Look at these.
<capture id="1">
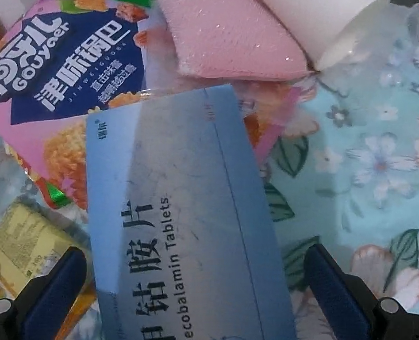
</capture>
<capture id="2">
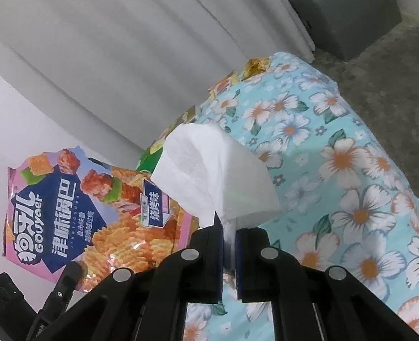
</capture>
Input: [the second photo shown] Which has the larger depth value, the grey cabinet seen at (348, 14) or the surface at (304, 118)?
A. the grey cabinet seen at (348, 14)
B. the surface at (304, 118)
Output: A. the grey cabinet seen at (348, 14)
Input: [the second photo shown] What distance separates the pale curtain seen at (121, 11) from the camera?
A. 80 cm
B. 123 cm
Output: A. 80 cm
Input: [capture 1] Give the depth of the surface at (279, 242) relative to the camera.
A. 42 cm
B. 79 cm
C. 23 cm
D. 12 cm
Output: D. 12 cm
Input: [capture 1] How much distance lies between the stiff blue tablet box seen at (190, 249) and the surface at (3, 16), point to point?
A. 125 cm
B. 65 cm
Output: A. 125 cm
